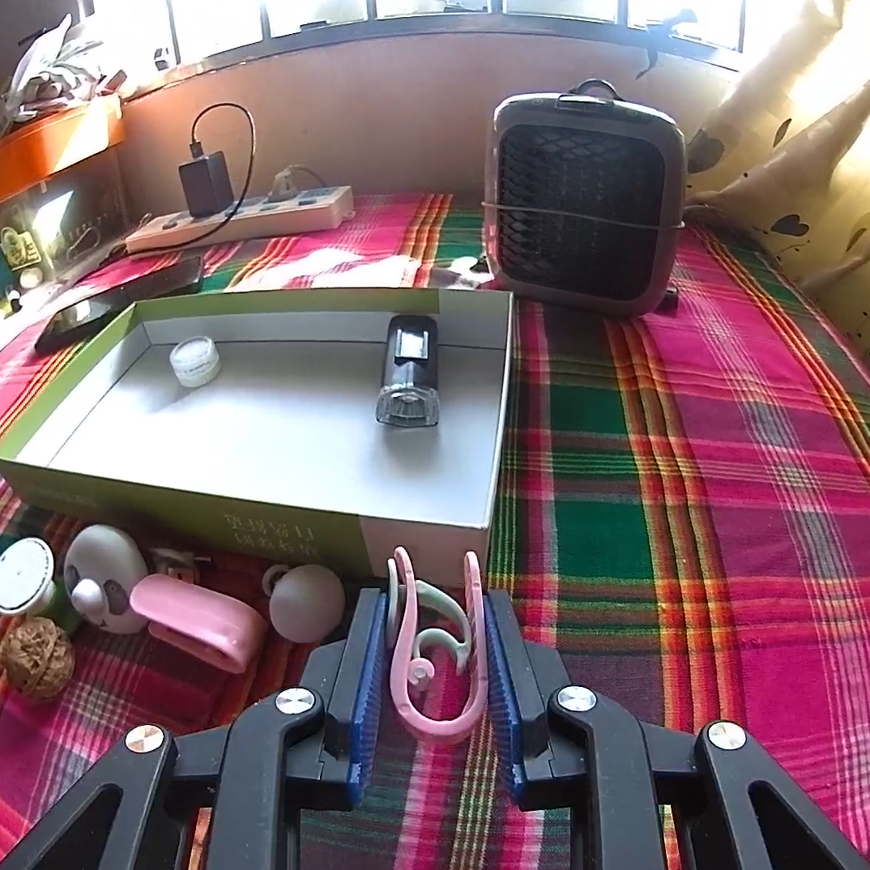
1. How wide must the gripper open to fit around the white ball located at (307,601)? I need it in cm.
2.4 centimetres
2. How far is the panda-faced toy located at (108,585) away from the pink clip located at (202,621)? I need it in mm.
45 millimetres
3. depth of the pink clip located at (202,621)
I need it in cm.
13.9 centimetres
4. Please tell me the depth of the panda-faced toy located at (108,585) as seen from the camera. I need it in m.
0.149 metres
